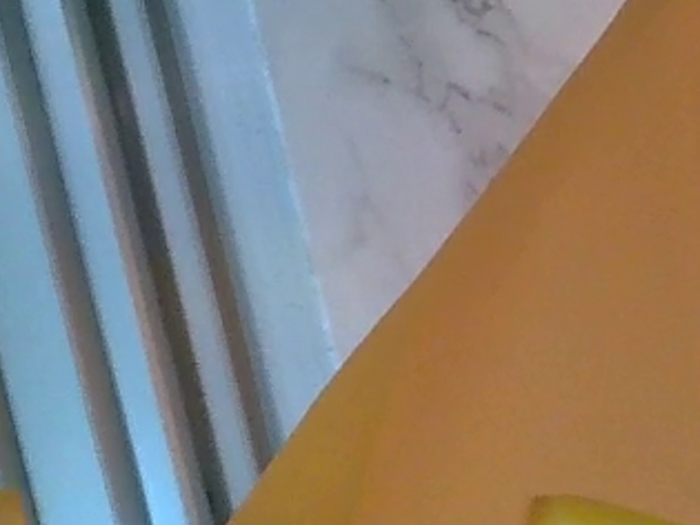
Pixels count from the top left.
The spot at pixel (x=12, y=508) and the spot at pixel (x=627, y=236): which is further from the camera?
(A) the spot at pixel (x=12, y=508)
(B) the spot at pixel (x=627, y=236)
B
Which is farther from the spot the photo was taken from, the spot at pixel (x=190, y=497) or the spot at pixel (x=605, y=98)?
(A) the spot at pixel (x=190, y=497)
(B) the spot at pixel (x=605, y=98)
A
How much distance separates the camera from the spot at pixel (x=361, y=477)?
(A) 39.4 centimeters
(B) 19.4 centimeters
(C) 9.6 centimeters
B
